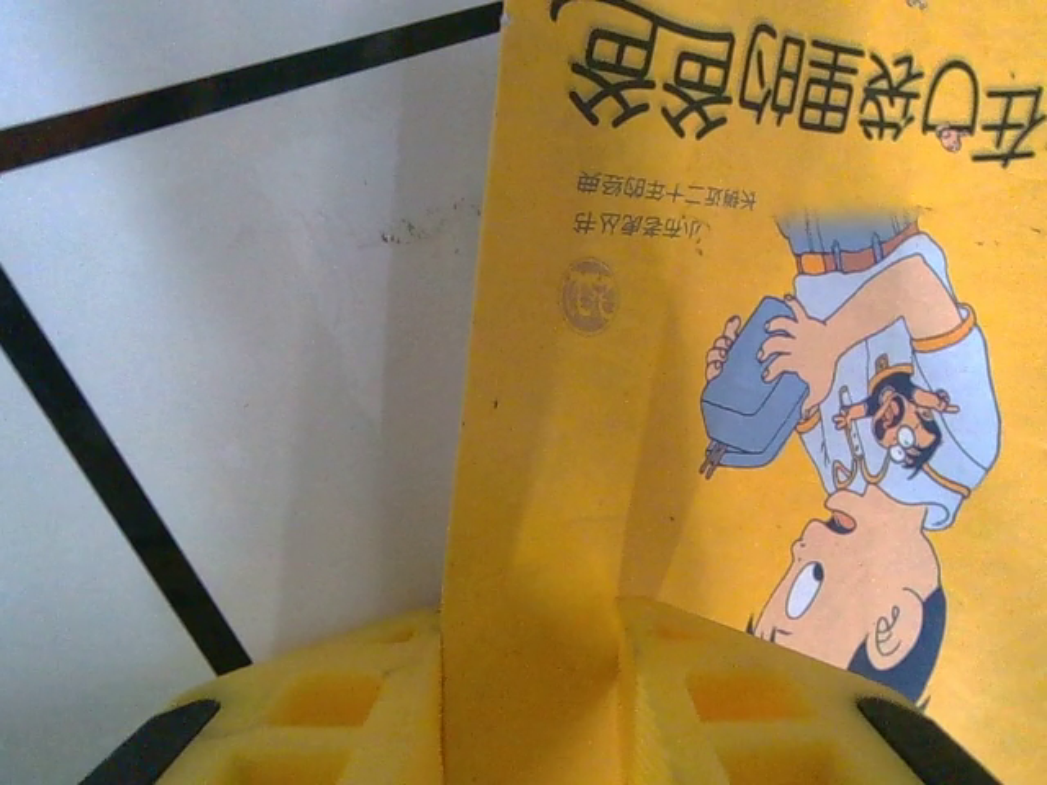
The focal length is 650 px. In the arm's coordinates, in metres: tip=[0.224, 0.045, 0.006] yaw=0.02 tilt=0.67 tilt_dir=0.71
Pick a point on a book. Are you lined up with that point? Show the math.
Book: at (736, 327)
Going straight down, the gripper lands at: (530, 631)
Error right in the picture ≈ 0.027 m
Error up in the picture ≈ 0.043 m
Picture right, in the arm's axes = (cos(yaw), sin(yaw)) = (cos(0.02), sin(0.02)) = (1.000, 0.020)
Picture up, in the arm's axes = (-sin(yaw), cos(yaw)) = (-0.020, 1.000)
Move = error right * picture right + error up * picture up = 0.027 * (1.000, 0.020) + 0.043 * (-0.020, 1.000) = (0.026, 0.044) m
Goal = tip + move = (0.224, 0.045) + (0.026, 0.044) = (0.250, 0.089) m
Distance to move = sqrt(0.026^2 + 0.044^2) = 0.051 m
Lined up (within 0.02 m)? 0.051 >= 0.02, so no
